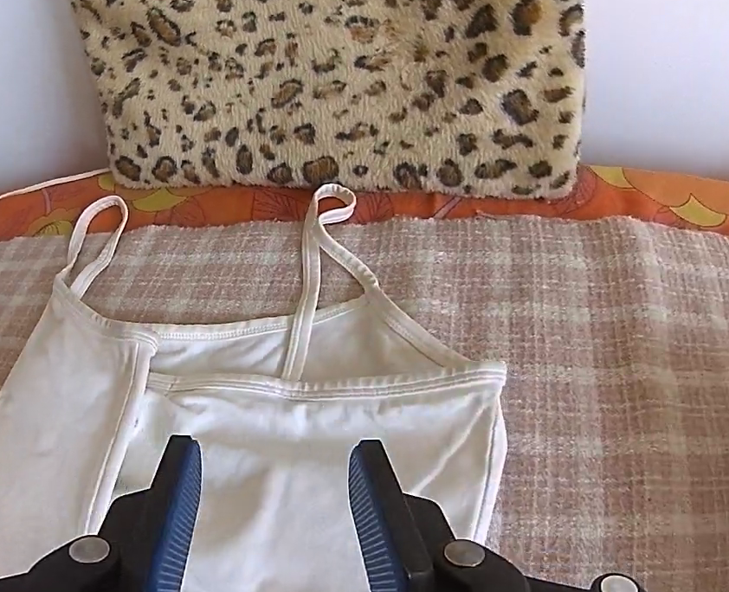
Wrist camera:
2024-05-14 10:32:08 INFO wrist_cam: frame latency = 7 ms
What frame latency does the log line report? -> 7 ms
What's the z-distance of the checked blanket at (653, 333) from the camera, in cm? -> approximately 26.0 cm
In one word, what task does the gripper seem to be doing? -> Folding
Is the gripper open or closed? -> The gripper is open, with a clear gap between its two jaws.
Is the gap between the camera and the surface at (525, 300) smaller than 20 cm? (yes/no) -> no
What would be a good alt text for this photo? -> A robot gripper reaches over a white strappy top lying on a plaid blanket, with a leopard-print cushion behind it.
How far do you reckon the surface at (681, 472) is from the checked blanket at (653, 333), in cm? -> approximately 7.7 cm
